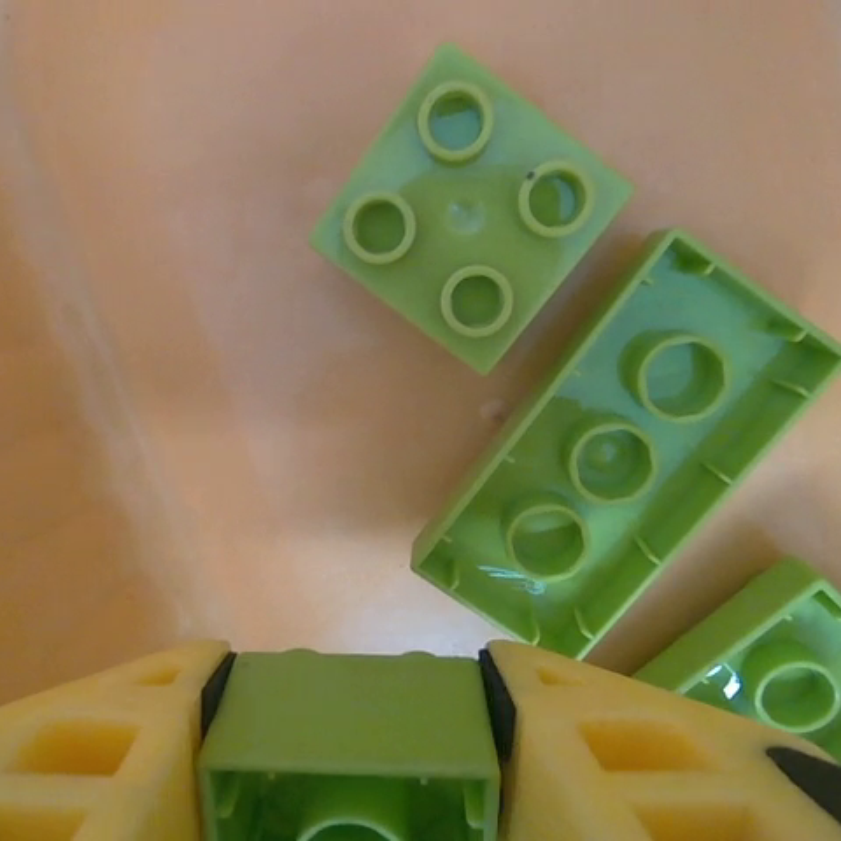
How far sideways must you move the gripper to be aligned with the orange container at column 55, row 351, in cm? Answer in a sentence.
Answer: The arm's lateral step to align the jaws with the orange container at column 55, row 351 is 5.2 cm left.
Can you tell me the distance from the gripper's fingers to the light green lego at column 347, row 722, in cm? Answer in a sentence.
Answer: From the end effector fingertips to the light green lego at column 347, row 722 it is 1.7 cm.
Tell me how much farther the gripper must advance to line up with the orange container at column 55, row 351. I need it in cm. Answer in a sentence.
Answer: The fingertips would draw level with the orange container at column 55, row 351 after a forward move of 4.2 cm.
